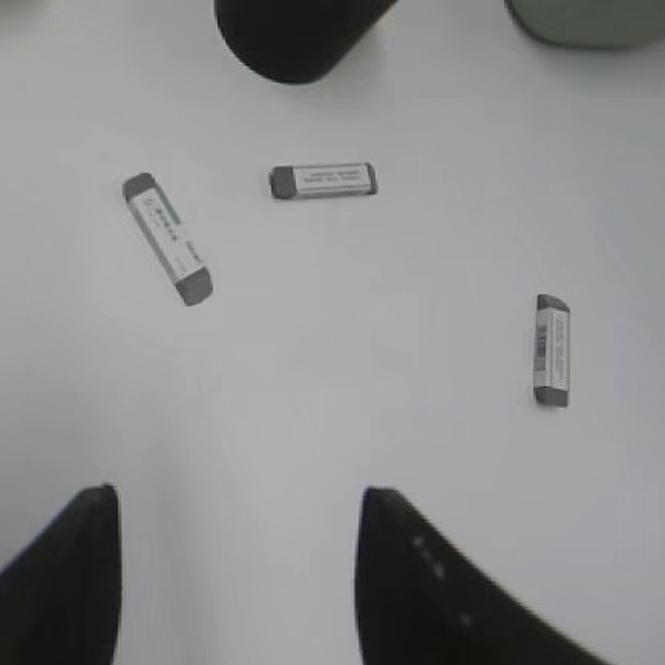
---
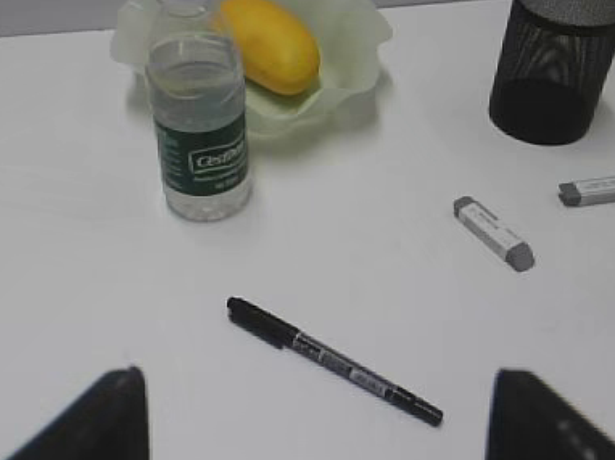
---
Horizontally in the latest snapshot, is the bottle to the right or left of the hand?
left
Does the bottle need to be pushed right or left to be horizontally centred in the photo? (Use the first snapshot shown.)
left
